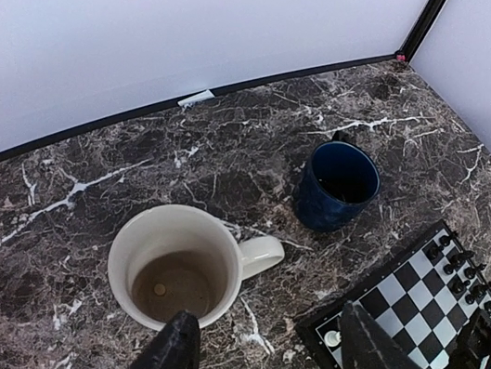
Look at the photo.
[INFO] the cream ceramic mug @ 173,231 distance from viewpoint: 25.0 cm.
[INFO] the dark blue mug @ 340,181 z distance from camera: 41.3 cm.
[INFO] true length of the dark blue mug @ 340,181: 11.3 cm.
